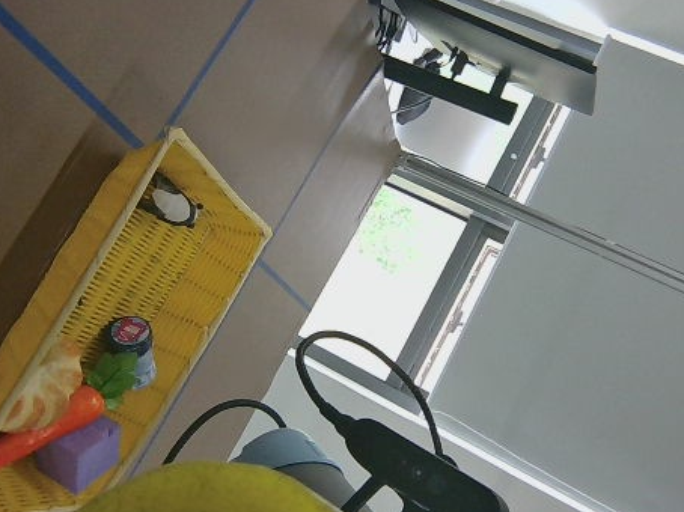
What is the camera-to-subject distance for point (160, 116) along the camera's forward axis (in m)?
0.71

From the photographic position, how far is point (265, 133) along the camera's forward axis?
0.93 metres

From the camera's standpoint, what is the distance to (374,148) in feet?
4.46

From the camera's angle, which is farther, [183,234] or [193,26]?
[183,234]

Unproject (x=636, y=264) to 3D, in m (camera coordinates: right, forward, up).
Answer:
(0.606, 1.413, -0.017)

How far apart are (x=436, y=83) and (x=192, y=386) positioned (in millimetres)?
668

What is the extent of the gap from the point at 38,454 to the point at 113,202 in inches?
11.89

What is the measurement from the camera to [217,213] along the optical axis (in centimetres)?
84.0

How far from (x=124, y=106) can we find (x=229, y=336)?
0.55m

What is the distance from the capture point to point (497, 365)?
2.48 m

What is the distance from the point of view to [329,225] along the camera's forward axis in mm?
1332

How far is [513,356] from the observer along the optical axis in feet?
8.12

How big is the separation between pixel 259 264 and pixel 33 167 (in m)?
0.55

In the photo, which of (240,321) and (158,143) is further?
(240,321)

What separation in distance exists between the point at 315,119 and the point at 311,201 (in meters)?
0.17

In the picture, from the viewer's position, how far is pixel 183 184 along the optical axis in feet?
2.50

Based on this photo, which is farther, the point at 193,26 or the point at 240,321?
the point at 240,321

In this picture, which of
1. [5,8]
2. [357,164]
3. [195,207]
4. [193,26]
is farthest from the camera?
[357,164]

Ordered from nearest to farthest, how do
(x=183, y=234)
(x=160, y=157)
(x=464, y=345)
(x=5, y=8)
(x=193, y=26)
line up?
1. (x=5, y=8)
2. (x=160, y=157)
3. (x=193, y=26)
4. (x=183, y=234)
5. (x=464, y=345)

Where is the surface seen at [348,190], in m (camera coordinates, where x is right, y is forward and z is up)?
(0.013, 1.340, 0.126)

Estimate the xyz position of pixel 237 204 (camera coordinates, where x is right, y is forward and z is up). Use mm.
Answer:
(-117, 791, 58)

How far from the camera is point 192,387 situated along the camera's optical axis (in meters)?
1.09

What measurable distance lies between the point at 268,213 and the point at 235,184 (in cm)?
14.2
